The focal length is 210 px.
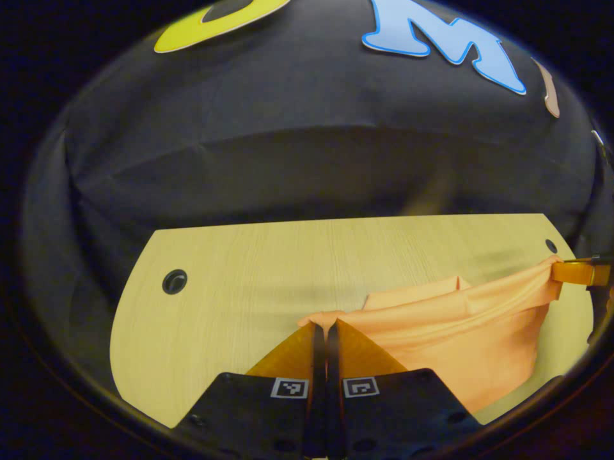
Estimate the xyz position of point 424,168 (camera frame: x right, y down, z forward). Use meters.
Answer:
(0.199, -0.122, 0.296)

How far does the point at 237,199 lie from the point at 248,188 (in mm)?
32

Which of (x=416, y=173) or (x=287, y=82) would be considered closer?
(x=287, y=82)

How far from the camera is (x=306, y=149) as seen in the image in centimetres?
28.2

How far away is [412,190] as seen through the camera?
0.326 meters

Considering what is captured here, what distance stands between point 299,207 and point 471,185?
350 mm

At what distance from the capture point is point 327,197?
0.341m

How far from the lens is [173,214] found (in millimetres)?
348

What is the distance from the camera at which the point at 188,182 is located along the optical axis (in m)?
0.306

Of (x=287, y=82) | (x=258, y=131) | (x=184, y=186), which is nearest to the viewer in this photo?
(x=287, y=82)

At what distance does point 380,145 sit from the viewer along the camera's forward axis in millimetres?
275

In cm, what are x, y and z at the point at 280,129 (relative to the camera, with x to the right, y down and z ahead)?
(-4.1, -16.3, 25.8)

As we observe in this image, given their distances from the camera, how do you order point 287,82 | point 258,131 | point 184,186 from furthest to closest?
1. point 184,186
2. point 258,131
3. point 287,82

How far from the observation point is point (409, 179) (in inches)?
12.27

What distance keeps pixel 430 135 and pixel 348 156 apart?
0.145 meters

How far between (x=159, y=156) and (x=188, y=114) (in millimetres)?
97

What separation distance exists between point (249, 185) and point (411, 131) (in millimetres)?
277

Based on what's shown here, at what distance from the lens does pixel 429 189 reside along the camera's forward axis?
32.1 cm

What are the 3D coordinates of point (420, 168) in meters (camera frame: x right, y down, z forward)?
(0.191, -0.121, 0.296)

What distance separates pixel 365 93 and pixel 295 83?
0.098 m

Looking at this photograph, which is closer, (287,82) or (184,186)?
(287,82)

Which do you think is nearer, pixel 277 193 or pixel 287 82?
pixel 287 82

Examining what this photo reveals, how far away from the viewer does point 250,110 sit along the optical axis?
0.237 meters
